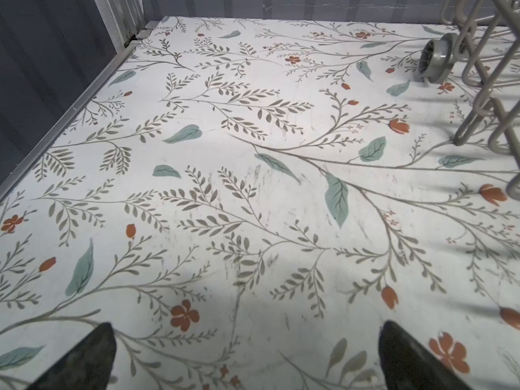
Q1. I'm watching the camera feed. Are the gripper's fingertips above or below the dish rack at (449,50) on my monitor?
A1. The gripper's fingertips appear below the dish rack at (449,50) in the photo.

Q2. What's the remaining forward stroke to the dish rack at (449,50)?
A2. Measured along the approach axis, the fingertips are short of the dish rack at (449,50) by 16.8 cm.

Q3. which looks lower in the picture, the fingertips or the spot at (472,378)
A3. The spot at (472,378) is lower in the picture.

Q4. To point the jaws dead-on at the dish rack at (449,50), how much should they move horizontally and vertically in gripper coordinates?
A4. To center the dish rack at (449,50) on the tool axis, the gripper moves 16.3 cm right and 8.4 cm up.

